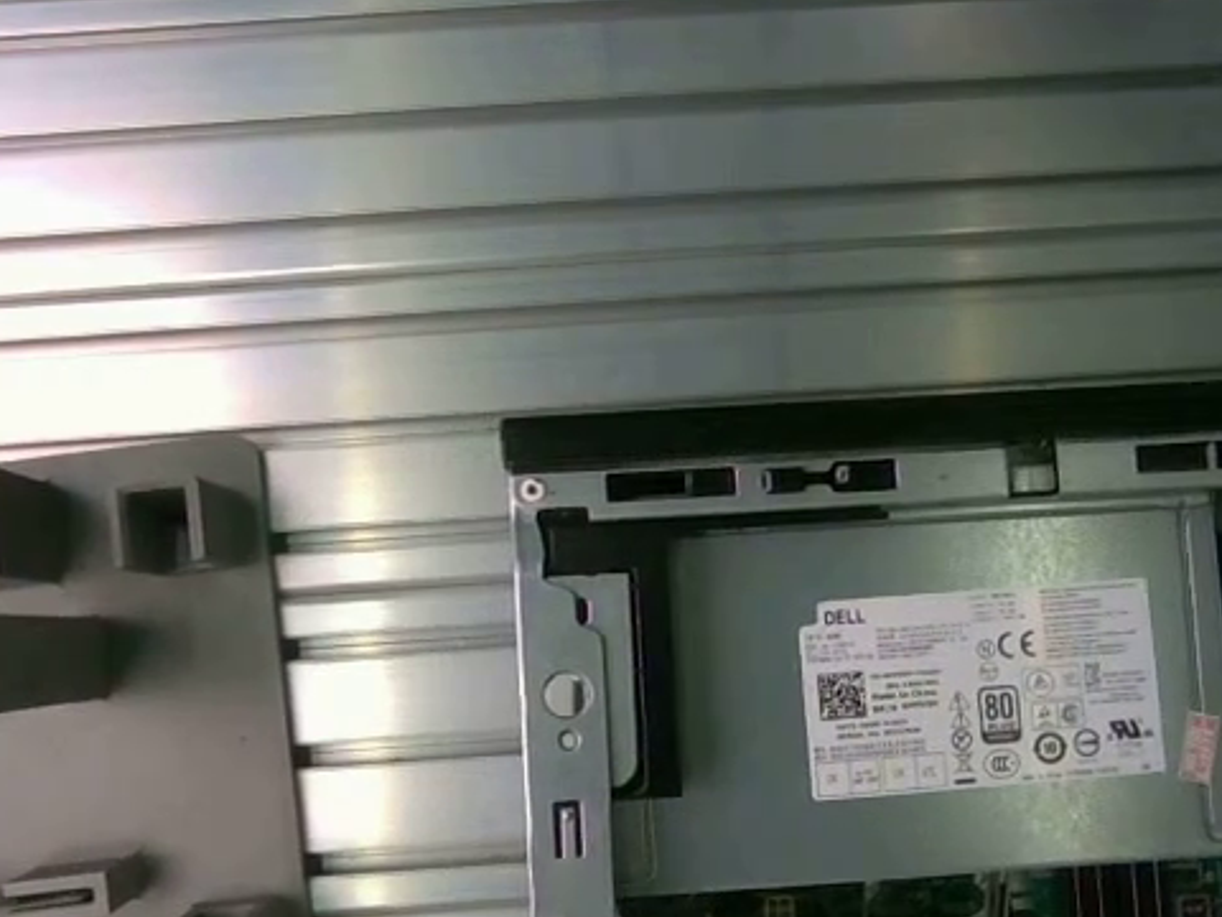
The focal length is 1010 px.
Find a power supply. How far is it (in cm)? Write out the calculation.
Pixel: (948, 681)
Edges: (677, 708), (1220, 667)
Size in pixels = sqrt((1220 - 677)**2 + (708 - 667)**2) = 545 px
Real size ~ 11.9 cm
Depth = focal length * real size / size in pixels = 1010 * 11.9 / 545 = 22.1 cm
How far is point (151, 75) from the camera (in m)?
0.38
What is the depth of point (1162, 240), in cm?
38.3
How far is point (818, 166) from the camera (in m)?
0.38
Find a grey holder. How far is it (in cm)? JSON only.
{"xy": [47, 785], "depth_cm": 36.5}
